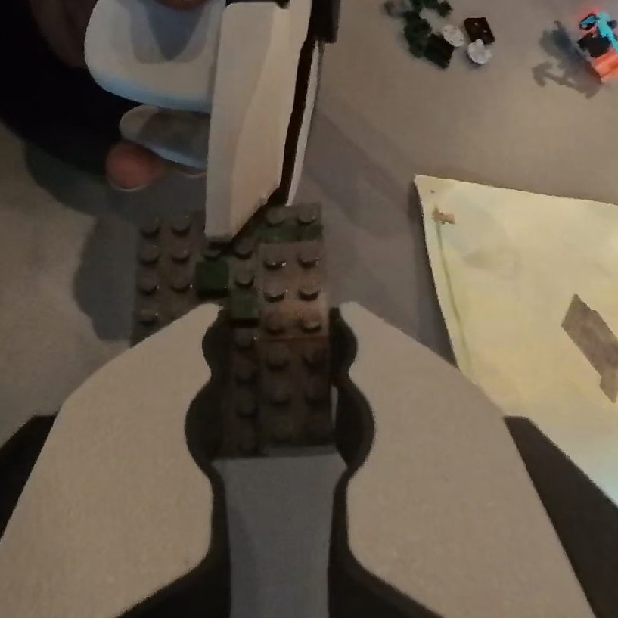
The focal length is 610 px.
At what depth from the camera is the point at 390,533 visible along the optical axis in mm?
74

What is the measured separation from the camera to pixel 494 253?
1.085ft

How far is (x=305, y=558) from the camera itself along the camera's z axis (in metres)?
0.242

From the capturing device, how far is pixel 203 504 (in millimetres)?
77

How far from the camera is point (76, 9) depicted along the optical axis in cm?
19.1

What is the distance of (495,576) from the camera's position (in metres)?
0.069

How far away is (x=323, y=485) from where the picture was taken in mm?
255

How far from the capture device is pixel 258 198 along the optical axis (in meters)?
0.153
